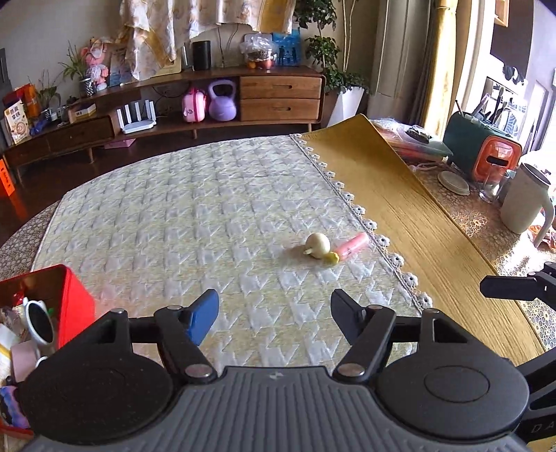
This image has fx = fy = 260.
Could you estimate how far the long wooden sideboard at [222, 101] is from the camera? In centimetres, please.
Close to 139.7 centimetres.
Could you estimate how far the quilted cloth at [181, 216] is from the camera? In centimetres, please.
Close to 36.1 centimetres.
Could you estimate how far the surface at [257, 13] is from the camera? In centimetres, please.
Close to 117.8 centimetres.
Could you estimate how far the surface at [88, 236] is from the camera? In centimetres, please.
Close to 32.1 centimetres.
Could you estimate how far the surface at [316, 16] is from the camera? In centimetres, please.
Close to 116.8 centimetres.
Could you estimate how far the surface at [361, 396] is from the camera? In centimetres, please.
Close to 4.9 centimetres.
